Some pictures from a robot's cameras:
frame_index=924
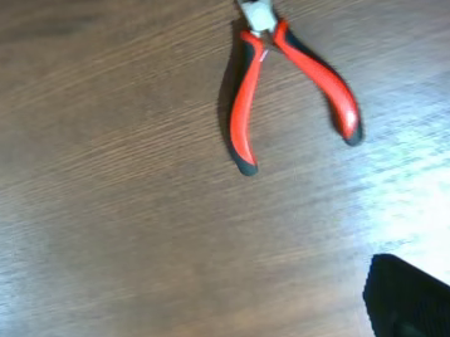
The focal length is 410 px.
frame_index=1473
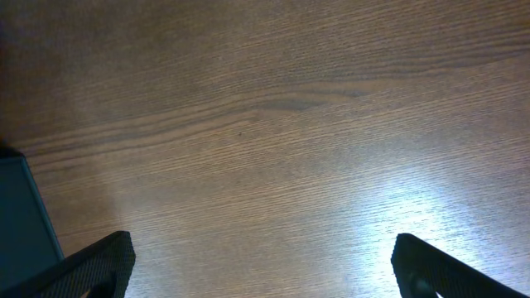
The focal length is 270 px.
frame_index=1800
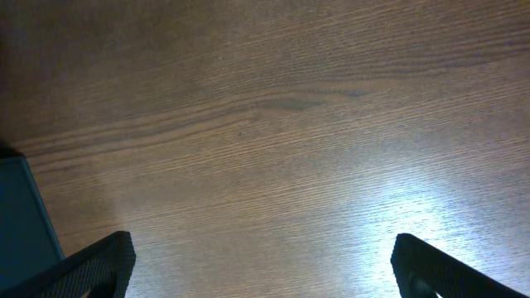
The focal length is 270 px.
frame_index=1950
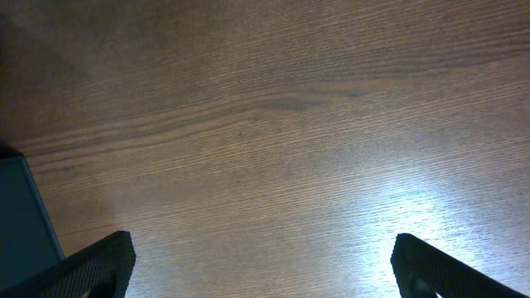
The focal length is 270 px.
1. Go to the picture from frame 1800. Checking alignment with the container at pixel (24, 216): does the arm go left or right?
left
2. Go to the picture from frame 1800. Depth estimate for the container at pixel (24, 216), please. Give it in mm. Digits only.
252
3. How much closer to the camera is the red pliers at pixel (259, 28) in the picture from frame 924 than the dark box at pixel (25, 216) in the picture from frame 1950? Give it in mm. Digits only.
43
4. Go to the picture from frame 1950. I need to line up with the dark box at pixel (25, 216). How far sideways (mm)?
228 left
